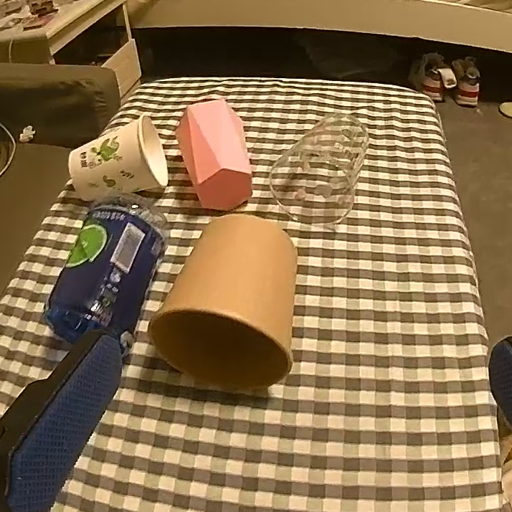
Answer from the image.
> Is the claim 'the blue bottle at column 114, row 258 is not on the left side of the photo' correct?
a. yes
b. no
b
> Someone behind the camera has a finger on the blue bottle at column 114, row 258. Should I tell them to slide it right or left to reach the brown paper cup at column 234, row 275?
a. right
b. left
a
